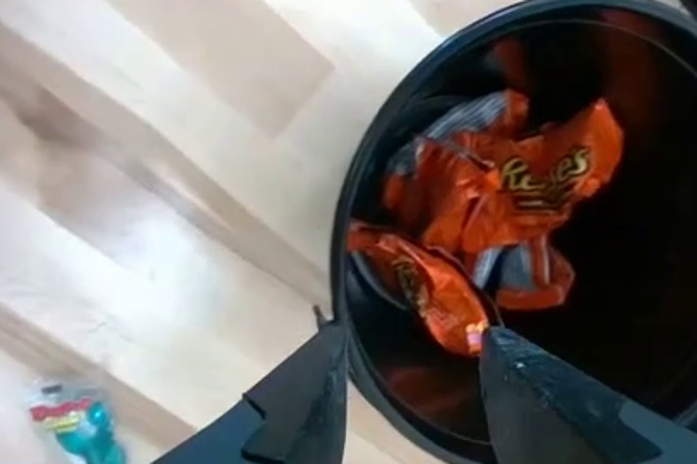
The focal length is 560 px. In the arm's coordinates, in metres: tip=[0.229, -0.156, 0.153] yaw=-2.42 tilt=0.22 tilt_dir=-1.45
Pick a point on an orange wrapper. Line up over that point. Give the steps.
Orange wrapper: at (418, 273)
Going straight down, the gripper lands at: (361, 254)
Gap right in the image ≈ 0.023 m
Gap up in the image ≈ -0.007 m
Image right, in the arm's axes = (cos(yaw), sin(yaw)) = (cos(-2.42), sin(-2.42)) = (-0.751, -0.661)
Image up, in the arm's axes = (-sin(yaw), cos(yaw)) = (0.661, -0.751)
Move = gap right · image right + gap up · image up = 0.023 · (-0.751, -0.661) + (-0.007) · (0.661, -0.751) = (-0.022, -0.010) m
New position = tip + move = (0.229, -0.156) + (-0.022, -0.010) = (0.207, -0.166) m
Length of the move = √((-0.022)² + (-0.010)²) = 0.024 m
Lined up already (within 0.02 m)? 0.024 ≥ 0.02, so no
